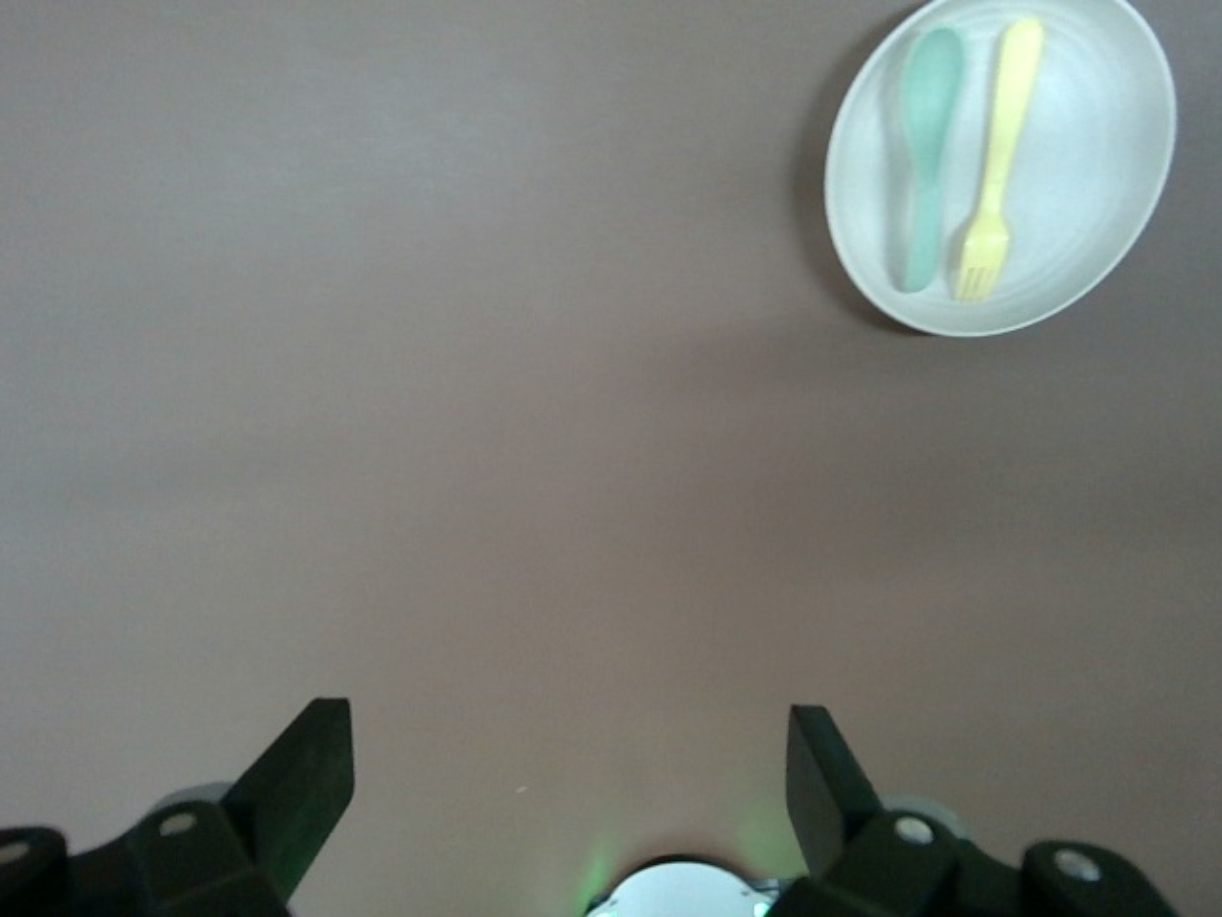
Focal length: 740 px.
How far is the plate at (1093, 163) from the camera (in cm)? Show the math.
Physical span ≈ 19.9 cm
Edge pixels: (827, 168), (1169, 168)
Span in the image = 1169 − 827 = 342 px
Depth = focal length × physical span / span in the image = 740 × 19.9 / 342 = 43.1 cm
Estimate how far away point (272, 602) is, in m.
0.590
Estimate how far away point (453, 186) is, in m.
0.465
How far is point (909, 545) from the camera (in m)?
0.554
